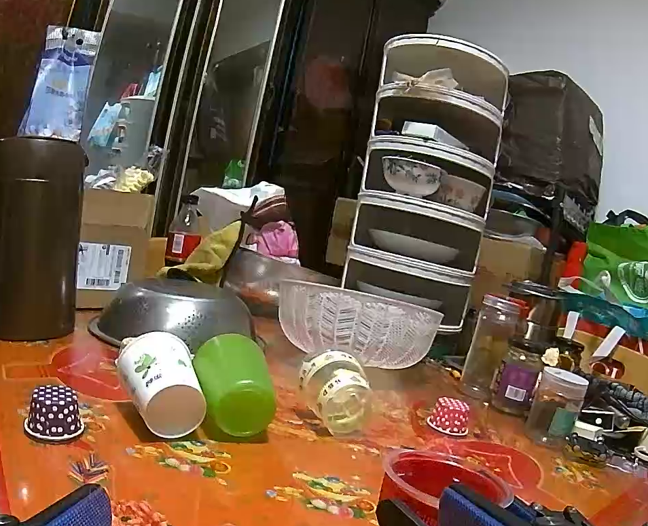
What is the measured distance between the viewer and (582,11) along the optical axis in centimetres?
147.2

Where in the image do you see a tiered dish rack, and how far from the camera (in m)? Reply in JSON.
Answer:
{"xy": [424, 177], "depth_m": 0.814}

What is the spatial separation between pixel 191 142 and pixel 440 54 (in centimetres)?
79.0

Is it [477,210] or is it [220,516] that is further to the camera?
[477,210]

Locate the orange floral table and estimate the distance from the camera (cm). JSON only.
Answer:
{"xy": [206, 482], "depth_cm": 32.9}

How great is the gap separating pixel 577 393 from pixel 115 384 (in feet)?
1.732

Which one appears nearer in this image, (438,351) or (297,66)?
(438,351)

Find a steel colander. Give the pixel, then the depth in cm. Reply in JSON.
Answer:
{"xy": [176, 309], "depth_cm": 63.0}

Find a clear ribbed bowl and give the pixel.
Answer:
(359, 323)

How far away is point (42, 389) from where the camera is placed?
0.345 meters

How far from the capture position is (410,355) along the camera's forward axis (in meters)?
0.682

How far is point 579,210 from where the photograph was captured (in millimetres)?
1274

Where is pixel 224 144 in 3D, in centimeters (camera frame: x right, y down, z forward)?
(-28.0, -35.2, 143.5)

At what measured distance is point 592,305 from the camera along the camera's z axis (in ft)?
3.665

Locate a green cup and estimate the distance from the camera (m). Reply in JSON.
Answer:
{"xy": [237, 384], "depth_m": 0.401}

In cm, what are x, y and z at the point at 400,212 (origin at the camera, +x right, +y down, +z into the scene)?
(13.0, -8.9, 85.6)

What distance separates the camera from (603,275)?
100.3 centimetres

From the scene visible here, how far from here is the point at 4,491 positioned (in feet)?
0.819

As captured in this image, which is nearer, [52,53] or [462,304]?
[462,304]

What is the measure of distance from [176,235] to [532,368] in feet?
2.028

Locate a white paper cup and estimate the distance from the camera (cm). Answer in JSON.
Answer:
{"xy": [162, 384], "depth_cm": 36.8}

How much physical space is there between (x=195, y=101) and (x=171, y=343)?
107.6cm

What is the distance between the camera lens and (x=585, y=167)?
1.251 meters
